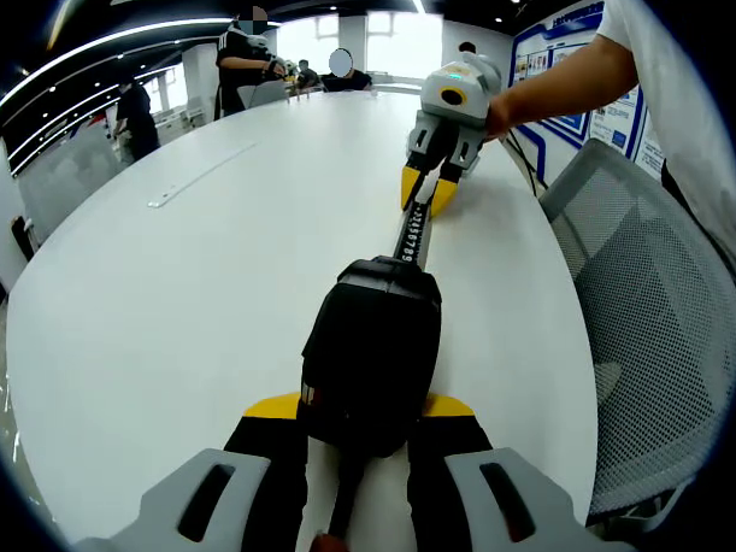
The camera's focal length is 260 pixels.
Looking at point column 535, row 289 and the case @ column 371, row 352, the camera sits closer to the case @ column 371, row 352.
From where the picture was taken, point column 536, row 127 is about 81.3 in away.
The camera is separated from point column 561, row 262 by 9.1 in.
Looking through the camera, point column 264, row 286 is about 7.6 in away.
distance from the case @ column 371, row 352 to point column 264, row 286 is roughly 5.8 in
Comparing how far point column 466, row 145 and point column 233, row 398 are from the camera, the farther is point column 466, row 145.
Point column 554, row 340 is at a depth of 6.3 in.
